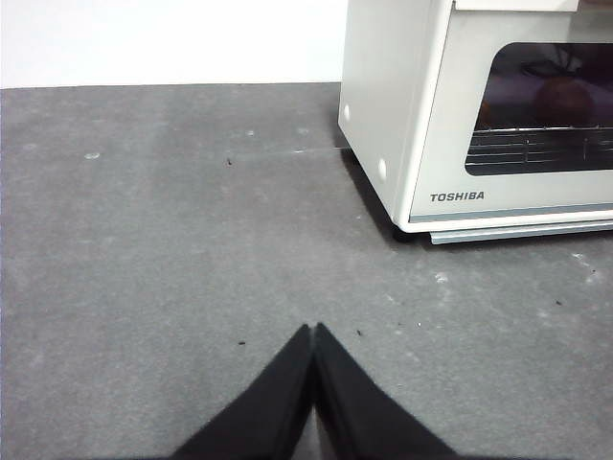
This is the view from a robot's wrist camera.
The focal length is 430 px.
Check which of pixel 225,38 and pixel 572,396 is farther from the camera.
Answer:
Pixel 225,38.
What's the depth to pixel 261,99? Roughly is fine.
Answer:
Approx. 652 millimeters.
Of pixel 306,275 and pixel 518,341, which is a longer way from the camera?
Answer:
Pixel 306,275.
